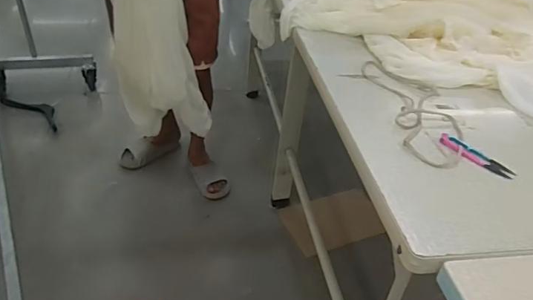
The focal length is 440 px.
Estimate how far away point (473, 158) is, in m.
0.610
